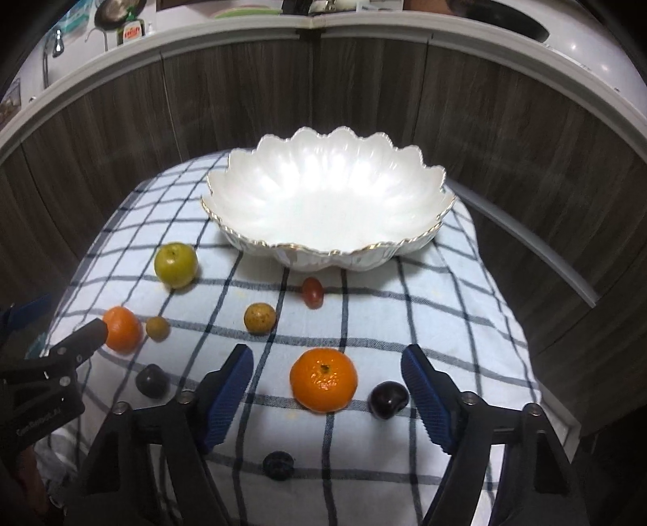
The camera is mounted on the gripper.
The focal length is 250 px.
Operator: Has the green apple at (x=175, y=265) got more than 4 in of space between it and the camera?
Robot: Yes.
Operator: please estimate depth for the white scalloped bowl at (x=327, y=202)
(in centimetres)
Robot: ~31.8 cm.
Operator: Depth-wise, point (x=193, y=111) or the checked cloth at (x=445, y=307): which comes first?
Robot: The checked cloth at (x=445, y=307).
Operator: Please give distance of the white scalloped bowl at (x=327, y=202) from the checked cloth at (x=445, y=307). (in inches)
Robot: ~7.7 in.
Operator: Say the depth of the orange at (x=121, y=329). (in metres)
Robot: ~0.165 m.
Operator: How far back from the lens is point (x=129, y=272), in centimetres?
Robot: ~24.0 cm.
